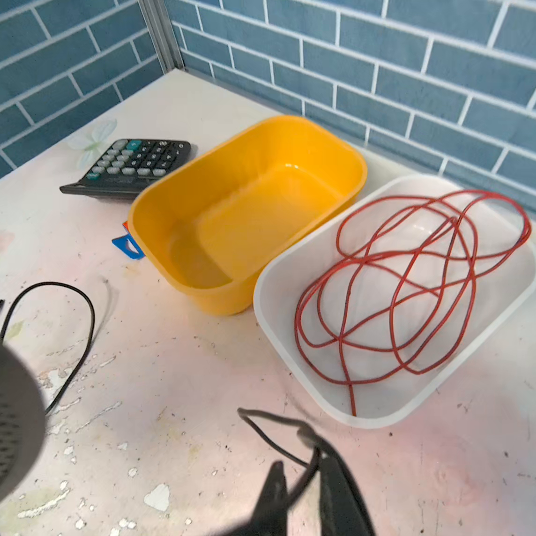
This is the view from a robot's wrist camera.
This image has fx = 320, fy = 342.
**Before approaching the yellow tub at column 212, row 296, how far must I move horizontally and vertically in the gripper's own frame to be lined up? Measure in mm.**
left by 74; down by 40

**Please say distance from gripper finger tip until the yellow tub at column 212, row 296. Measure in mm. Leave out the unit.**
205

